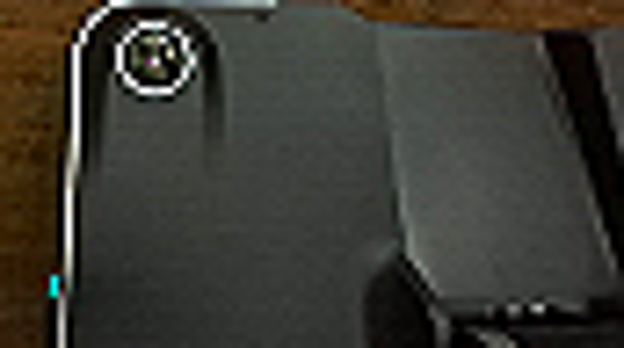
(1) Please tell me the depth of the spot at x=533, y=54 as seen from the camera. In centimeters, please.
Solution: The spot at x=533, y=54 sits 62.3 centimeters from the camera.
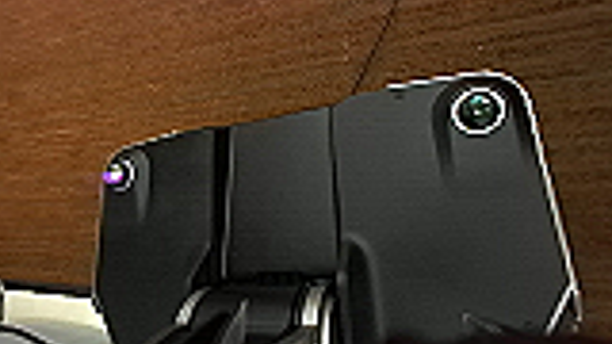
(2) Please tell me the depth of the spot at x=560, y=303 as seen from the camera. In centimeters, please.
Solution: The spot at x=560, y=303 sits 35.7 centimeters from the camera.
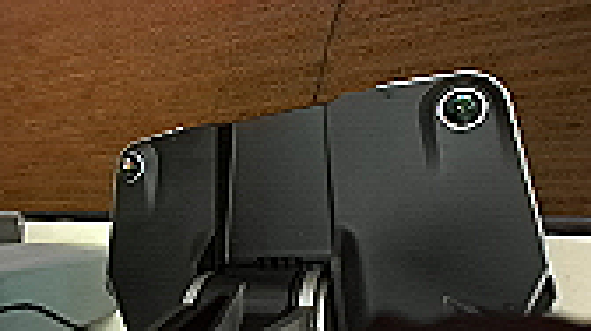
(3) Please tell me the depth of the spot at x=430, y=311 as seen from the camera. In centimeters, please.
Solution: The spot at x=430, y=311 sits 37.2 centimeters from the camera.
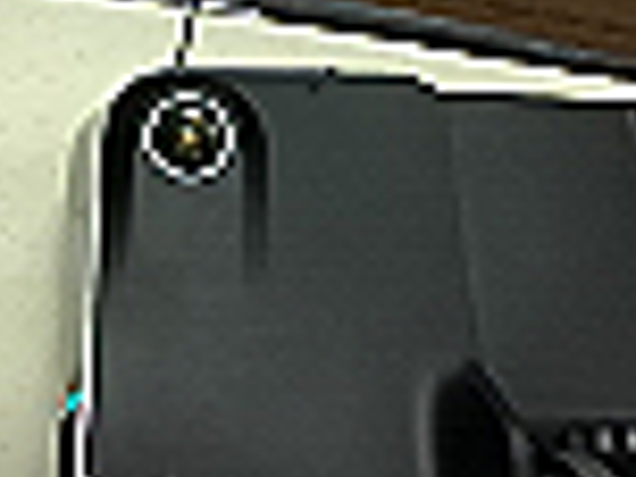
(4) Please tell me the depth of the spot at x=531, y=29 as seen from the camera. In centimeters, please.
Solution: The spot at x=531, y=29 sits 86.4 centimeters from the camera.
